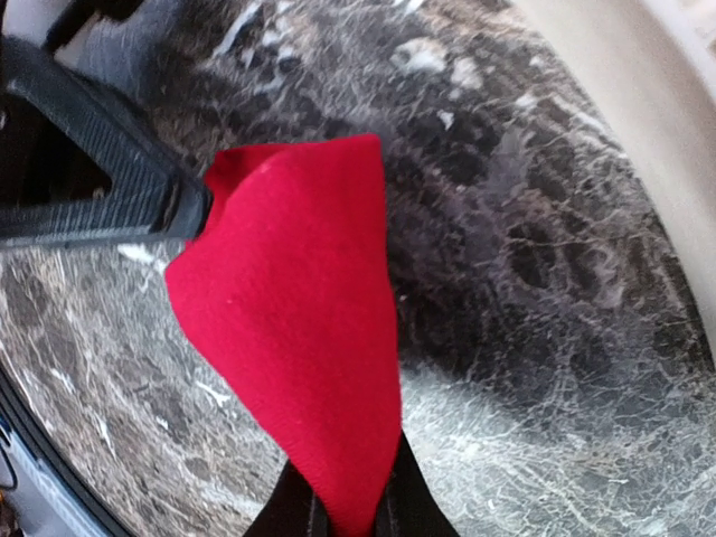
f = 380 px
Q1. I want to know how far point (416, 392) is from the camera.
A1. 12.2 centimetres

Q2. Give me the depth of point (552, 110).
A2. 9.6 centimetres

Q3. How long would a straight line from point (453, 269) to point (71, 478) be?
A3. 33.0 centimetres

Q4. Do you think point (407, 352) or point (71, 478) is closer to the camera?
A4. point (407, 352)

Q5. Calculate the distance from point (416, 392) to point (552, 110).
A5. 9.9 centimetres

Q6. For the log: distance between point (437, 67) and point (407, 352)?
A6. 9.1 centimetres

